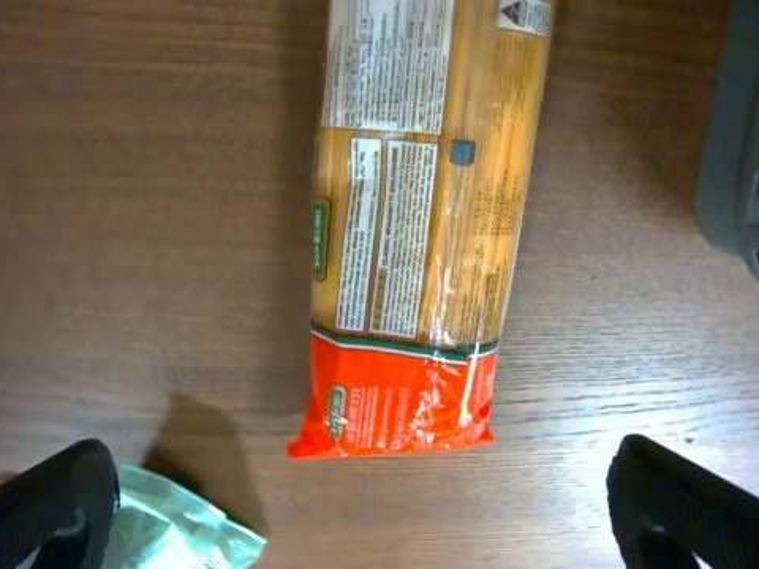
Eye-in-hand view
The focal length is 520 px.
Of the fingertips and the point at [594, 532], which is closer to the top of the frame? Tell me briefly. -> The fingertips are closer to the top edge than the point at [594, 532].
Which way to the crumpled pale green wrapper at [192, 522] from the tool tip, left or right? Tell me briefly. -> The crumpled pale green wrapper at [192, 522]? left.
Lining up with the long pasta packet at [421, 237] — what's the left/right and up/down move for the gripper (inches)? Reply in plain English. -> 0.7 in to the right and 0.2 in up to line up with the long pasta packet at [421, 237].
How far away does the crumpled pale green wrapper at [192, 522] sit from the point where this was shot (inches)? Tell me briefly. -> Approximately 8.9 in.
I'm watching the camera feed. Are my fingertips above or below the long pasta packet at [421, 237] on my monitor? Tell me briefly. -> In the photo, the fingertips are below the long pasta packet at [421, 237].
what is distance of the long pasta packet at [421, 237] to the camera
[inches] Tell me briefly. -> Somewhere near 7.6 in.
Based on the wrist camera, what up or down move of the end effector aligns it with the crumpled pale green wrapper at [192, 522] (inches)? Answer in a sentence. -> Offset is 4.8 in down.
